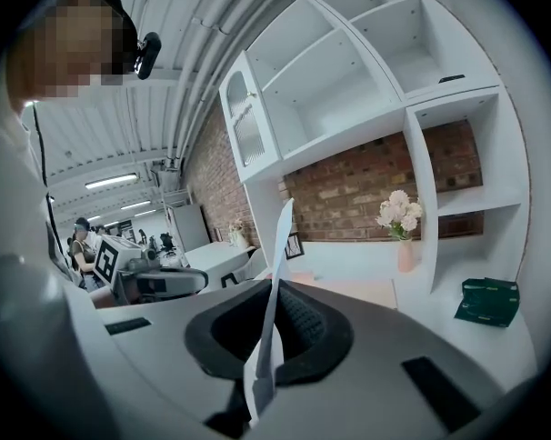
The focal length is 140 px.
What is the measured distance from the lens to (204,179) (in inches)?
80.96

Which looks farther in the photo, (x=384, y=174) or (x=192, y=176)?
(x=192, y=176)

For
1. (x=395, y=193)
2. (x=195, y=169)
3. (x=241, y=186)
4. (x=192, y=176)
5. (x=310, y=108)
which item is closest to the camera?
(x=395, y=193)

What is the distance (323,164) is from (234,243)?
119.1 cm

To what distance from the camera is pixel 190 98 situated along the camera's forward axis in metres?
1.089

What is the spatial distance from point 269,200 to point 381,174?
59.1cm

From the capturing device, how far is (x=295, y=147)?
0.551m

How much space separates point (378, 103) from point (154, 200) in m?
5.319

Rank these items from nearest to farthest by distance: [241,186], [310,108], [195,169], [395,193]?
[395,193], [310,108], [241,186], [195,169]

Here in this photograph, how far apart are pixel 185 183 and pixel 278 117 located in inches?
139.11

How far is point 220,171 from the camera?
1566 mm

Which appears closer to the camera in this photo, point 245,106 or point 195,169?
point 245,106

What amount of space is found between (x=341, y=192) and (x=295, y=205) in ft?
1.055

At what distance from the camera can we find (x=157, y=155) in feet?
7.460

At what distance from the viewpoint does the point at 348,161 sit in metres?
0.585

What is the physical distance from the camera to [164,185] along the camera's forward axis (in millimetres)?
3506

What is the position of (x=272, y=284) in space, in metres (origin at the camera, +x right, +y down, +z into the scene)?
(-0.002, 0.049, 0.100)

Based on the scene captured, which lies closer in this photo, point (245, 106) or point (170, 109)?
point (245, 106)

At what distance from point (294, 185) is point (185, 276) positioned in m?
0.793

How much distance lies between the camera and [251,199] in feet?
2.346

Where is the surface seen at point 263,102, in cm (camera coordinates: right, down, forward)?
(-4.8, -47.5, 44.8)

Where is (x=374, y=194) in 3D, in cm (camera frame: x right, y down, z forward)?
(45.4, -11.6, 54.9)

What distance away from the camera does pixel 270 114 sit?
467 mm
